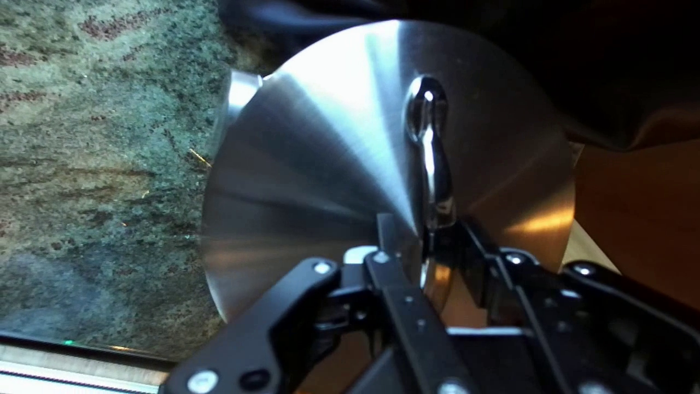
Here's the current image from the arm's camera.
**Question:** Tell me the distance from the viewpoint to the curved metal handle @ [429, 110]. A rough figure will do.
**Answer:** The depth is 16 centimeters.

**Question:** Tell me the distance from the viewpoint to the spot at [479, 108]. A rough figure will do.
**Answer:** The depth is 18 centimeters.

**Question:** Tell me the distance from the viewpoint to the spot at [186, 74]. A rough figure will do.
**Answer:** The depth is 45 centimeters.

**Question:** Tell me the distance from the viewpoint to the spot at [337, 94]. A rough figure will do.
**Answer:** The depth is 16 centimeters.

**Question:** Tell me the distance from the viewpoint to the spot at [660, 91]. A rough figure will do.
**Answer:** The depth is 23 centimeters.

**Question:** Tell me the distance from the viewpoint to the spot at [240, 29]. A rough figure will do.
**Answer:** The depth is 45 centimeters.

